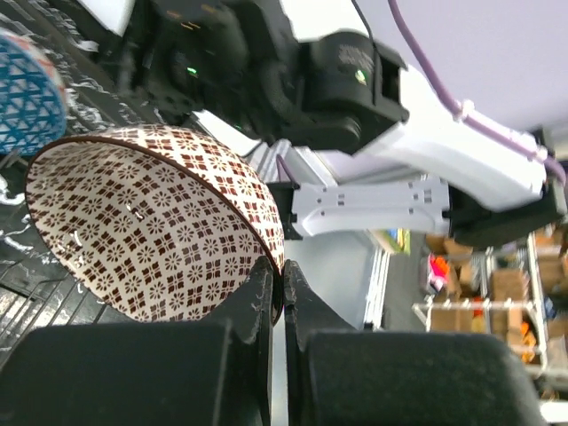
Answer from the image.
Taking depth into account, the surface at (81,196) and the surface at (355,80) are 184 millimeters apart.
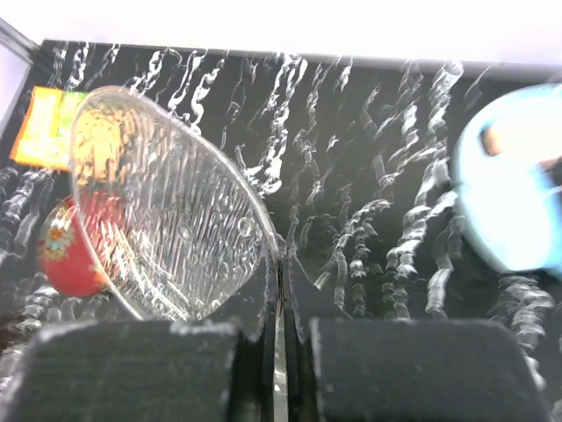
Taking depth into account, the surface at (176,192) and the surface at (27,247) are 500 millimeters apart.
